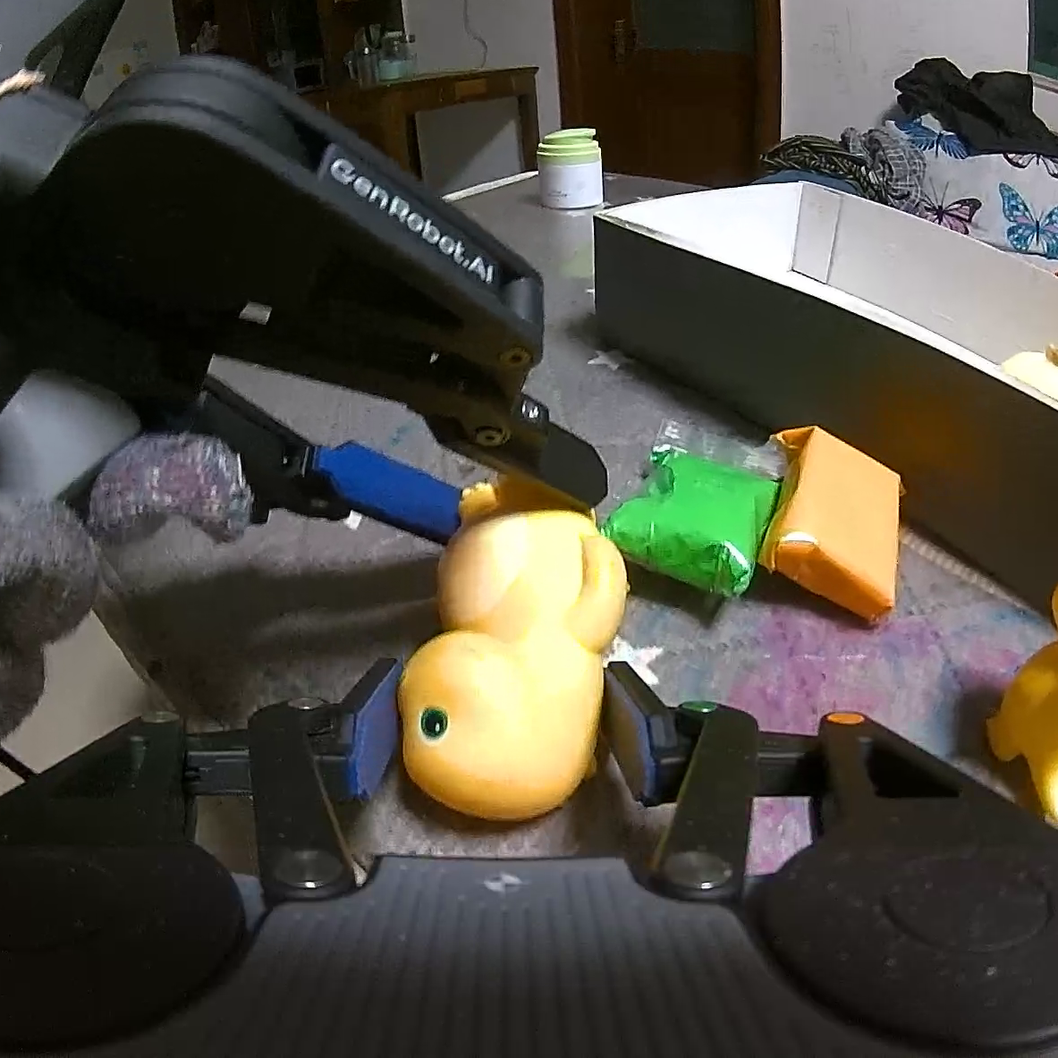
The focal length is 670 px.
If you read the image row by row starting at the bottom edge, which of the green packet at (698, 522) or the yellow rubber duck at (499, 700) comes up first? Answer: The yellow rubber duck
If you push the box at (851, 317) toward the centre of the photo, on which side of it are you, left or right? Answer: Right
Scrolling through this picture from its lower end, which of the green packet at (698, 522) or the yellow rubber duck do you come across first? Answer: The yellow rubber duck
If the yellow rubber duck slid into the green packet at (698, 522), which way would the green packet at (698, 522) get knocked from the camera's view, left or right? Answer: Right
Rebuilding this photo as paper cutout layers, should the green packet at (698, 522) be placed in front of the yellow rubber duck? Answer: No
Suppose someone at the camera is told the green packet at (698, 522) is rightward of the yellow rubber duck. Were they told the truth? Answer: Yes
